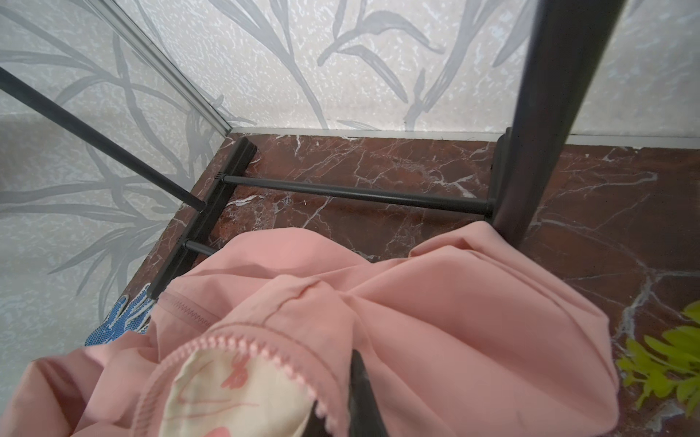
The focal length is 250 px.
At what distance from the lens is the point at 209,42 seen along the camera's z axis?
507 millimetres

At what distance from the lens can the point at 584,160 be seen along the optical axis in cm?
31.0

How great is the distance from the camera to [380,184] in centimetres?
42.2

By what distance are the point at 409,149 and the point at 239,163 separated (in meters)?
0.401

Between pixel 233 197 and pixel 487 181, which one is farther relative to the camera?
pixel 233 197

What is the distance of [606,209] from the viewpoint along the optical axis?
0.278 m

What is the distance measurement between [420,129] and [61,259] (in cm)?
81.8

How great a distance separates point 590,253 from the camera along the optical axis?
0.266 m

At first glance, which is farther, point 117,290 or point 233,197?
point 117,290

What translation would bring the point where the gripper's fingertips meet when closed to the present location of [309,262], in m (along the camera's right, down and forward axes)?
(-0.031, -0.014, 0.133)

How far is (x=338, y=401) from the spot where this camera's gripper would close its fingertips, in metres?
0.027

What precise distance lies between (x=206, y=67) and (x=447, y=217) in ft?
2.039

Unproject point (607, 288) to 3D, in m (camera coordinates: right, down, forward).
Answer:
(0.269, 0.066, 0.248)

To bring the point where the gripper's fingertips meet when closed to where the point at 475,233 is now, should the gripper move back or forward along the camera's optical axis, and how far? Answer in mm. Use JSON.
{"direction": "forward", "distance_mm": 86}

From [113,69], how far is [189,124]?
181mm

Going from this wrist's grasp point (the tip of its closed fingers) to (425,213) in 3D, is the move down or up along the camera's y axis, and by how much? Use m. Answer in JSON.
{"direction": "up", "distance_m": 0.059}

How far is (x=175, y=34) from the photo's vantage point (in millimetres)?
528

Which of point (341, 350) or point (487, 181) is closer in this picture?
point (341, 350)

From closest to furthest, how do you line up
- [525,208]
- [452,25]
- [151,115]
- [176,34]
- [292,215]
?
[525,208]
[452,25]
[292,215]
[176,34]
[151,115]

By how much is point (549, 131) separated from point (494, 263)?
0.290 feet

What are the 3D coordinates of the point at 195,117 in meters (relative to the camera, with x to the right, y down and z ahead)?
(-0.427, -0.277, 0.717)

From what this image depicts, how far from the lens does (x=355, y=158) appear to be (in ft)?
1.551

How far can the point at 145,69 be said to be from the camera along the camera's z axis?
60.4 cm

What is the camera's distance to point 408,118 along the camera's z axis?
454 mm

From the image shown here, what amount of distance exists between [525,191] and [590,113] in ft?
1.017

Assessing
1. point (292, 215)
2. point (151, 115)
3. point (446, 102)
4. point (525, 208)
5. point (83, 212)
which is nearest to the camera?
point (525, 208)

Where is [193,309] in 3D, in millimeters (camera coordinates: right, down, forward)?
(-135, 76, 223)
